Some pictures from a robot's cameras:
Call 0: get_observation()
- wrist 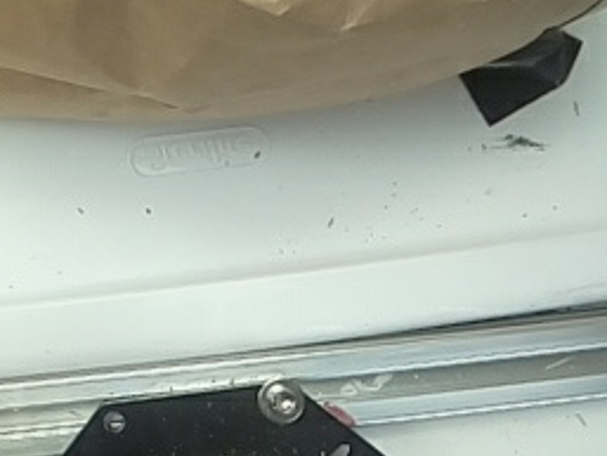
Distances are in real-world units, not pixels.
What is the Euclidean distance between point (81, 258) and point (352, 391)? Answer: That's roughly 11.3 centimetres.
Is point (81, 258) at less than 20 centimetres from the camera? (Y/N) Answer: N
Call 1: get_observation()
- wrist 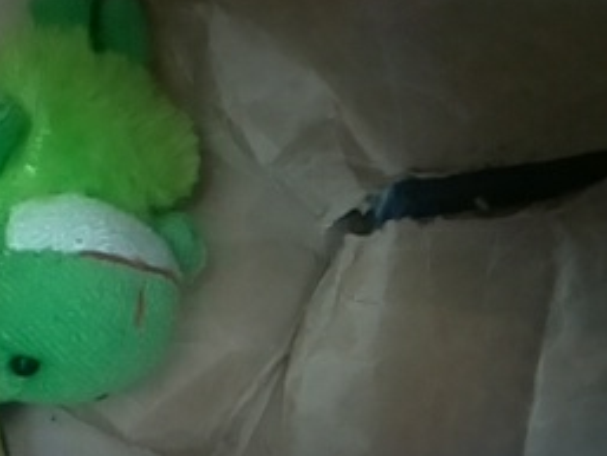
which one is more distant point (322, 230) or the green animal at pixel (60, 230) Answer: It would be point (322, 230).
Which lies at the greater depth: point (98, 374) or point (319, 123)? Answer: Farther: point (319, 123)
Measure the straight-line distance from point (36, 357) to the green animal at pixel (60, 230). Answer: Best guess: 1.9 centimetres.
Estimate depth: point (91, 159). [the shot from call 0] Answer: It's 28.6 centimetres away.
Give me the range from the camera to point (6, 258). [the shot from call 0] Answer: It's about 27.7 centimetres away.
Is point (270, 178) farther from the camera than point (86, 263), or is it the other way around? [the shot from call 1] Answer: I'd go with point (270, 178).
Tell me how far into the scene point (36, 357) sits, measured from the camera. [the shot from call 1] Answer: Depth: 10.7 centimetres.
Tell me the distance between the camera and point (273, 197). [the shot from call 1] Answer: Around 14.9 centimetres.
